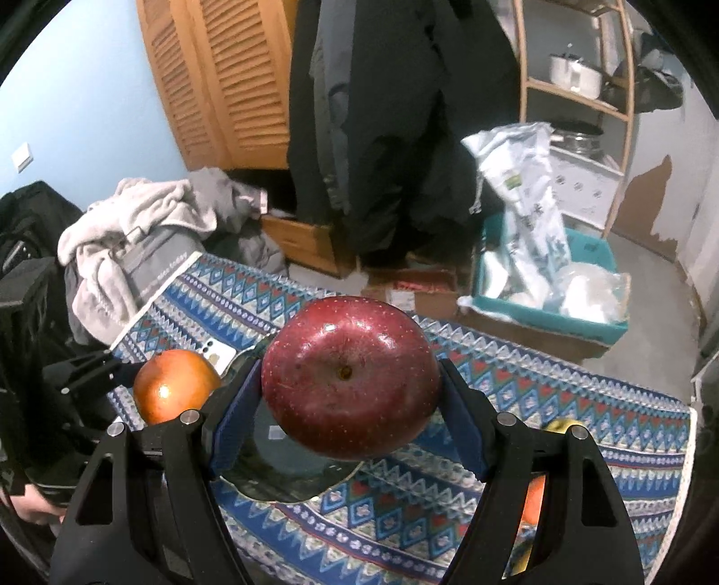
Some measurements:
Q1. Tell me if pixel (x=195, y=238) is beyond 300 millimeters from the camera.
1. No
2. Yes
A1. 2

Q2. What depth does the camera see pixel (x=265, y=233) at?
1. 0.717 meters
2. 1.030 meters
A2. 2

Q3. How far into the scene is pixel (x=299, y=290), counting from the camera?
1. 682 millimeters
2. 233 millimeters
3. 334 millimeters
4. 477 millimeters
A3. 4

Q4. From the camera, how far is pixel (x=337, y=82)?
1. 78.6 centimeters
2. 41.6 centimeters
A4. 2

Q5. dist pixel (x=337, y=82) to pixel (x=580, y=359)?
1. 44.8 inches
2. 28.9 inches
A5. 2

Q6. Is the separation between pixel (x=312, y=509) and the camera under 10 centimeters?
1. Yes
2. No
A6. 2

